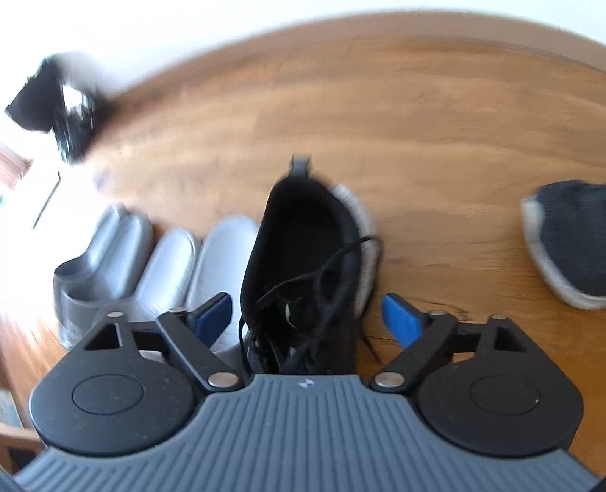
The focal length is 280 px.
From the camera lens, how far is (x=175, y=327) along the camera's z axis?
83mm

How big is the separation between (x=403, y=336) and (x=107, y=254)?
421 millimetres

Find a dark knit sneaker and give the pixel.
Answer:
[568,242]

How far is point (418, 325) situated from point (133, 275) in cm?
34.7

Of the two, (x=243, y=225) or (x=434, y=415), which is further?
(x=243, y=225)

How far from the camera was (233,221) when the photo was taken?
283 mm

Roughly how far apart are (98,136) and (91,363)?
991mm

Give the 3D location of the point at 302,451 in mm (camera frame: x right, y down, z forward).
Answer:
(-1, 34, 37)

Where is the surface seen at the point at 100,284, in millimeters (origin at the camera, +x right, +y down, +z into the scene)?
(-307, 63, 331)

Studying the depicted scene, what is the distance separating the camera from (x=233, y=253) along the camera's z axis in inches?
10.49

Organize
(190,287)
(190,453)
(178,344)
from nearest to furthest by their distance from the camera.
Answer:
(190,453), (178,344), (190,287)

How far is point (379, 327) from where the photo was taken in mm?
206

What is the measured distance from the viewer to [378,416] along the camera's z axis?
0.146 ft

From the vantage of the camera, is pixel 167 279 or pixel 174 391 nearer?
pixel 174 391

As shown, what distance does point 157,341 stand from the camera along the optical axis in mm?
82

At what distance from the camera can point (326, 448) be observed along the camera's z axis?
37mm

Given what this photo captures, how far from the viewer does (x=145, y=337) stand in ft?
0.266

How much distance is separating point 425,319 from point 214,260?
8.68 inches
